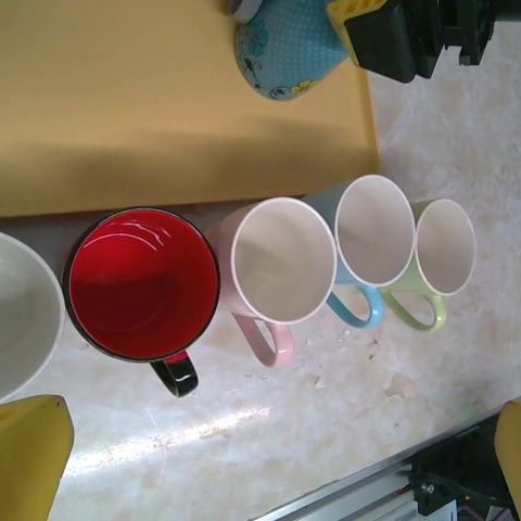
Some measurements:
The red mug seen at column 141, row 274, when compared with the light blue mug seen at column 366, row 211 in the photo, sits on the left.
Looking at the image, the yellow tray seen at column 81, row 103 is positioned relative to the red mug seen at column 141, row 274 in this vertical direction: up.
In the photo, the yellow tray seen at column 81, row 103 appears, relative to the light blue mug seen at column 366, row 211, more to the left.
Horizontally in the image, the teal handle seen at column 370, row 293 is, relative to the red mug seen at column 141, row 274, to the right.
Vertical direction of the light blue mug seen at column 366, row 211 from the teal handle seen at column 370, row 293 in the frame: up
